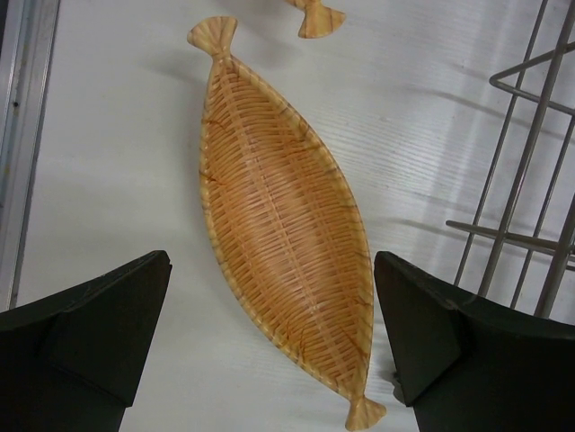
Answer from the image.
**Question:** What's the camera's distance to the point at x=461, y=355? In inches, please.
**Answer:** 3.1 inches

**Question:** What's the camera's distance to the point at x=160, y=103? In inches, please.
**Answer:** 10.1 inches

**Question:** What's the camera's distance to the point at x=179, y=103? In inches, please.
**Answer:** 10.2 inches

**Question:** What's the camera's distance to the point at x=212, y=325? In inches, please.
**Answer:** 11.1 inches

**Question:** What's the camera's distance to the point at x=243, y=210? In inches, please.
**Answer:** 10.3 inches

